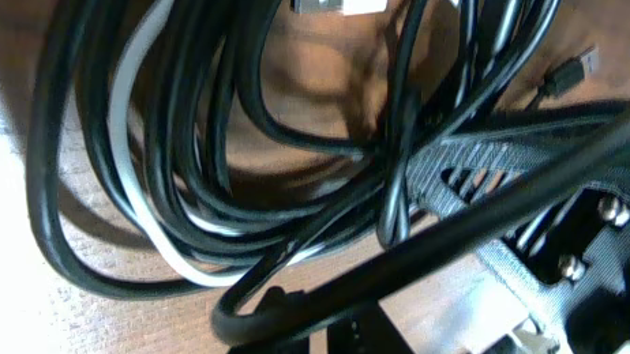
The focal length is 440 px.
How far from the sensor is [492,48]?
0.112m

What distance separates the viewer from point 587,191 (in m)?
0.130

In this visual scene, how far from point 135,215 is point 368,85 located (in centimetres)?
7.8

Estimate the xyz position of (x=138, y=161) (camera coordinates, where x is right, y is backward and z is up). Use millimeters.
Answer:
(-39, -98, 4)

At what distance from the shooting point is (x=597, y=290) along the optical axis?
0.130 meters

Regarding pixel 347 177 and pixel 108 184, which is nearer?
pixel 108 184

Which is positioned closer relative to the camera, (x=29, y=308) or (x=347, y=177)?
(x=29, y=308)

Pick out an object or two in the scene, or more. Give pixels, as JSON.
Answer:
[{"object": "black cables", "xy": [147, 109]}, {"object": "white cable", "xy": [147, 225]}]

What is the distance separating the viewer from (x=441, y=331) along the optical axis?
1.384 ft

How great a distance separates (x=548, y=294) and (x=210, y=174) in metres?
0.105

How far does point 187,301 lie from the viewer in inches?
5.65

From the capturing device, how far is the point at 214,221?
11.0 cm

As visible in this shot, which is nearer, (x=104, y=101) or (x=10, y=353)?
(x=104, y=101)

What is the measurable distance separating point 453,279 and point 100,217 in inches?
11.37

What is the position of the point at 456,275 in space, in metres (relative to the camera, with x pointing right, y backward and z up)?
(0.106, -0.338, -0.074)

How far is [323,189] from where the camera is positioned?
155 mm

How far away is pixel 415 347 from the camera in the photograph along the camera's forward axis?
0.392 meters

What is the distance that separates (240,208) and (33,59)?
58 millimetres
